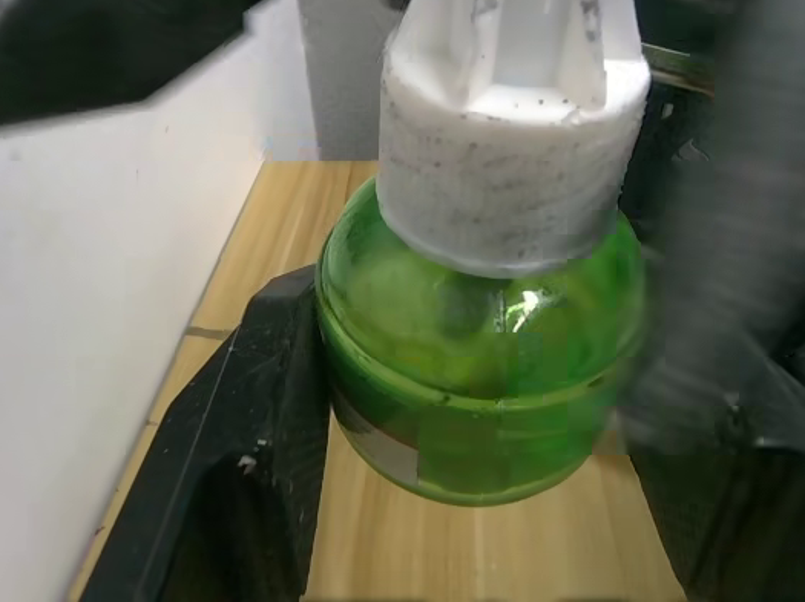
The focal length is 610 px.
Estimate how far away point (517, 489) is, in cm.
8.0
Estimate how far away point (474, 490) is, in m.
0.08
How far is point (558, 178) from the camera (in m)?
0.06
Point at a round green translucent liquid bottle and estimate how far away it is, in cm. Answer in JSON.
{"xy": [476, 383], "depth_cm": 6.3}
